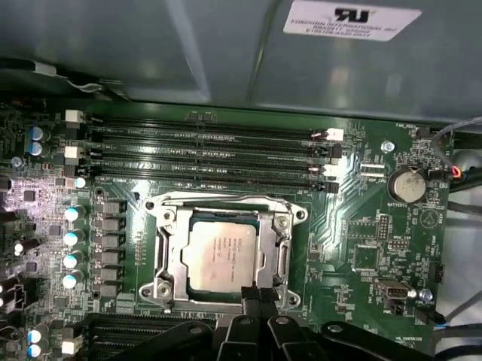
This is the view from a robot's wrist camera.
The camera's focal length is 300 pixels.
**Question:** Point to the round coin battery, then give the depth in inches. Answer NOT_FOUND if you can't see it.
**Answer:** (407, 184), 7.2 inches

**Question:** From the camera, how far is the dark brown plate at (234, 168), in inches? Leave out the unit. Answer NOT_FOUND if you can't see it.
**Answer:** NOT_FOUND

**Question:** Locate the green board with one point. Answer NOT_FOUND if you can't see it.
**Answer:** (361, 249)

